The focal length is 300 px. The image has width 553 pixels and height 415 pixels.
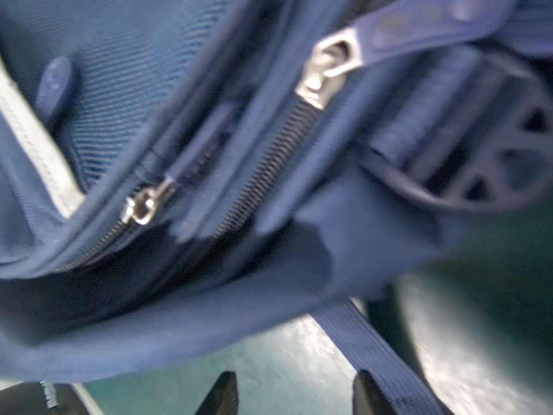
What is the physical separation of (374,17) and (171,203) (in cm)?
6.7

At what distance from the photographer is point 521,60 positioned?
0.06 m

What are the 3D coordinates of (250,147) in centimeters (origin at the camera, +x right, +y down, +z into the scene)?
(-0.7, -1.5, 8.1)

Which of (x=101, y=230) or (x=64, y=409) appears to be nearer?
(x=101, y=230)

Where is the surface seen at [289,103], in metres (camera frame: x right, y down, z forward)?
(0.003, -0.023, 0.073)

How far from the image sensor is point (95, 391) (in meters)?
0.34

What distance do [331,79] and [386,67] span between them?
0.040ft

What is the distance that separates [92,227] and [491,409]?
0.15 m

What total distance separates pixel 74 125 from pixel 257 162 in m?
0.07

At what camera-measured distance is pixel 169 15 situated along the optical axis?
0.280ft

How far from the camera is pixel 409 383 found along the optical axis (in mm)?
126

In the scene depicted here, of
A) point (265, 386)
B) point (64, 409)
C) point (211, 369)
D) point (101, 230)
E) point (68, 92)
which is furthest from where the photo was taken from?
point (64, 409)

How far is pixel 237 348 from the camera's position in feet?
0.65

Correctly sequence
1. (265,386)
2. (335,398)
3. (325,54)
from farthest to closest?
(265,386)
(335,398)
(325,54)

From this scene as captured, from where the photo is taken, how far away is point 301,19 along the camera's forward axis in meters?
0.07

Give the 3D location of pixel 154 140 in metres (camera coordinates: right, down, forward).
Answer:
(-0.032, -0.016, 0.081)

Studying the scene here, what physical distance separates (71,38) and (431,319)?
0.17 m

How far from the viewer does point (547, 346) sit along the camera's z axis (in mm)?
99

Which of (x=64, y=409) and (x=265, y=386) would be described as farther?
(x=64, y=409)

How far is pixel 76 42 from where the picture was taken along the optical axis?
0.11 metres

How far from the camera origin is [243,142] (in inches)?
3.04

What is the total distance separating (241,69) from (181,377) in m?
0.24

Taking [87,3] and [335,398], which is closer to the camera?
[87,3]
